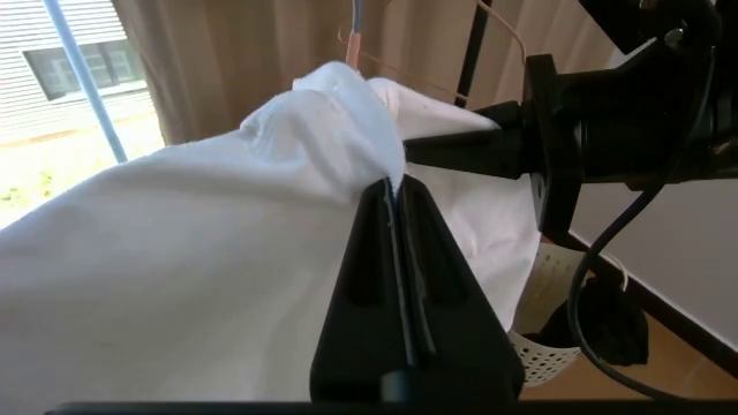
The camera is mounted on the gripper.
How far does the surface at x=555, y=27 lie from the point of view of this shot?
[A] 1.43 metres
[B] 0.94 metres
B
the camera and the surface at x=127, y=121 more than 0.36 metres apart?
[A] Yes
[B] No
A
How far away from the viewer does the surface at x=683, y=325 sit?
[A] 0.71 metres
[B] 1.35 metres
B
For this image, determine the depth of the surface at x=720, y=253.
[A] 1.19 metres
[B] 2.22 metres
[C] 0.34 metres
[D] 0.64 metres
A
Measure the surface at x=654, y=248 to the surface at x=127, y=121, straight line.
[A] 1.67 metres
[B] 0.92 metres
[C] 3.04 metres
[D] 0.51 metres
A
